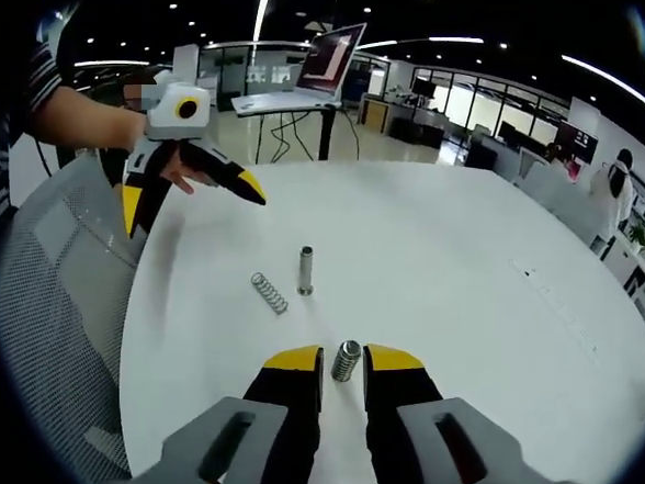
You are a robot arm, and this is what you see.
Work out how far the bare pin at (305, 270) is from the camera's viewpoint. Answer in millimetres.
225 mm
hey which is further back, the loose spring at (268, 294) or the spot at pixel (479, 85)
the spot at pixel (479, 85)
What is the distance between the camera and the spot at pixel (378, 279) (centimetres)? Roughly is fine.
27 cm
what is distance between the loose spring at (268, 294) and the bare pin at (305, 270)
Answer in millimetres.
50 mm
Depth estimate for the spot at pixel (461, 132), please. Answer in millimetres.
4171 mm
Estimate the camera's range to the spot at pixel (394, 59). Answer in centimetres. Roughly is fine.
454 cm
